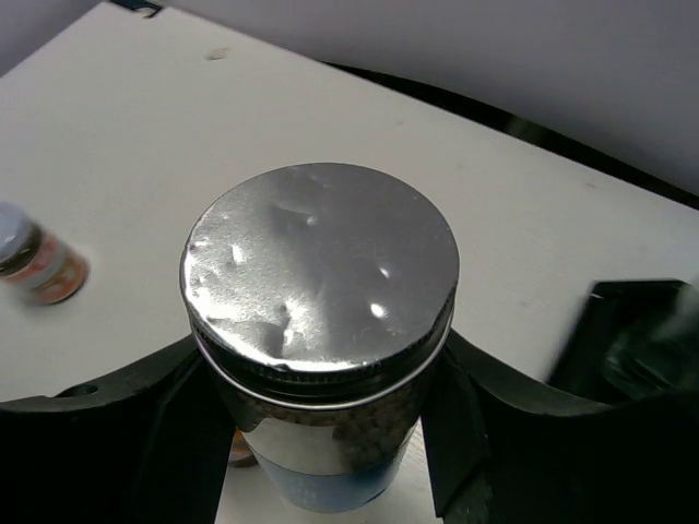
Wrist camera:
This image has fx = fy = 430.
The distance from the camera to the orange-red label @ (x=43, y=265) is 39.0 centimetres.
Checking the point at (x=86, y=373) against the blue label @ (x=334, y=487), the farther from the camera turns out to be the point at (x=86, y=373).
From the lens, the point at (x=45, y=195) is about 50.7 centimetres away.
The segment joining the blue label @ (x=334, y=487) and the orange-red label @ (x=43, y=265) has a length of 39.3 centimetres.
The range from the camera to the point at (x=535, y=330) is 37.7 centimetres.
